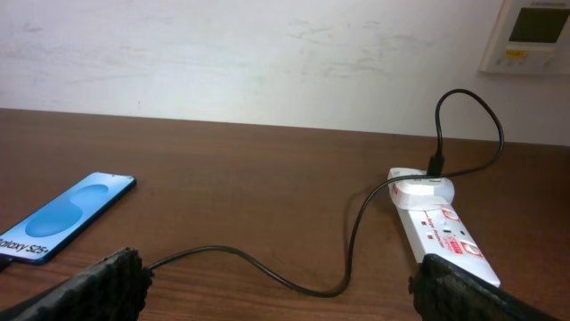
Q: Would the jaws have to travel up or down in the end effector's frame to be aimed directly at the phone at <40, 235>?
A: Down
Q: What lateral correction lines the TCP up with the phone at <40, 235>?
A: 26.7 cm to the left
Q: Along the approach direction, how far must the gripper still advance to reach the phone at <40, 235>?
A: About 17.7 cm
